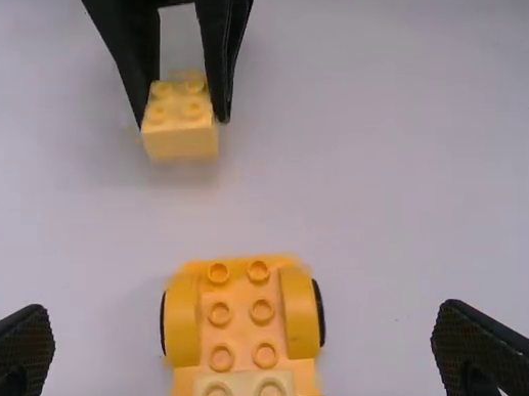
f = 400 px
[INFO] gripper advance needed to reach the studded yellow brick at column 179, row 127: 0.10 m
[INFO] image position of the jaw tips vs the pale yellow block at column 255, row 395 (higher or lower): higher
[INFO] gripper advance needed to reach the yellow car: 0.04 m
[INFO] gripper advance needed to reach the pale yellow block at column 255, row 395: 0.01 m
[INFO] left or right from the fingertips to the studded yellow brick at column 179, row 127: left
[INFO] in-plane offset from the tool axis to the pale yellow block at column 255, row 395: right 0.00 m, down 0.04 m
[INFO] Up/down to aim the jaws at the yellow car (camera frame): down
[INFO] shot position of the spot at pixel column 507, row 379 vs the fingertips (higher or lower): lower
